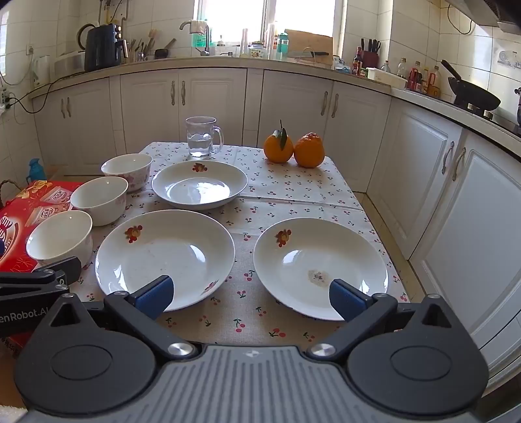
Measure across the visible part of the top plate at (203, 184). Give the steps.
Real size ~ 17.9 cm
Edge pixels: (151, 185), (246, 185)
Size in pixels = 246 - 151 = 95 px
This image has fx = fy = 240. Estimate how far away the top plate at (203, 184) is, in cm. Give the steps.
Distance from the camera = focal length * real size / size in pixels = 240 * 17.9 / 95 = 45.2 cm
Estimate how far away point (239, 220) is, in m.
0.408
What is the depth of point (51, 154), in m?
1.348
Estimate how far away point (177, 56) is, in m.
1.414
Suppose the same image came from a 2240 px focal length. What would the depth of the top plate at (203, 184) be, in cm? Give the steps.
Distance from the camera = focal length * real size / size in pixels = 2240 * 17.9 / 95 = 422.1 cm
